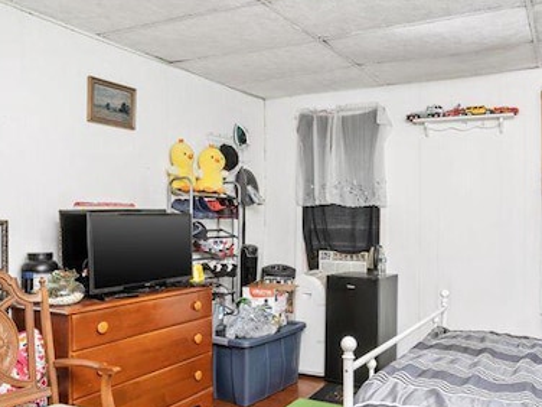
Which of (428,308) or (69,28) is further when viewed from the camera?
(428,308)

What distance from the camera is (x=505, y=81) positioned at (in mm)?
3706

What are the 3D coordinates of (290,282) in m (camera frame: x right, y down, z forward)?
(0.19, 0.70, 4.37)

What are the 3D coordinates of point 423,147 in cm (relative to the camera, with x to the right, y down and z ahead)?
(129, -47, 405)

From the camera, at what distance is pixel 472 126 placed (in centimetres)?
383

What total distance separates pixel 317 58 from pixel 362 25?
688 millimetres

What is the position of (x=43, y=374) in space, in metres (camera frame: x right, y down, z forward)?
(-1.10, 0.84, 2.55)

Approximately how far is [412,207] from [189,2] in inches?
93.9

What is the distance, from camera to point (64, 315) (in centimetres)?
264

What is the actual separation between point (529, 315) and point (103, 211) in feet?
10.2

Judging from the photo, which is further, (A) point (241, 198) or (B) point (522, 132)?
(A) point (241, 198)

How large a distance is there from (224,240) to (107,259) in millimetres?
1335

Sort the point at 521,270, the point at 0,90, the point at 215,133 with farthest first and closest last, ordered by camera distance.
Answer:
1. the point at 215,133
2. the point at 521,270
3. the point at 0,90

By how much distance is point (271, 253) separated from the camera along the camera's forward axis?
4.78 meters

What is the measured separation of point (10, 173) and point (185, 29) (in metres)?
1.30

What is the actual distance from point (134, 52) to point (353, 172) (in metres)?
1.96

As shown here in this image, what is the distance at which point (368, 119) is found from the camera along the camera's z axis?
4.24 m

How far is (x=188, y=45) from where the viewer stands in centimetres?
344

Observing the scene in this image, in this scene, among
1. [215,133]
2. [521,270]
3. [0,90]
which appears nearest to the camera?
[0,90]

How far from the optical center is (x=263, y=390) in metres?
3.70

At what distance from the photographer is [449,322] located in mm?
3851

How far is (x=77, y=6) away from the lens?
9.46 feet
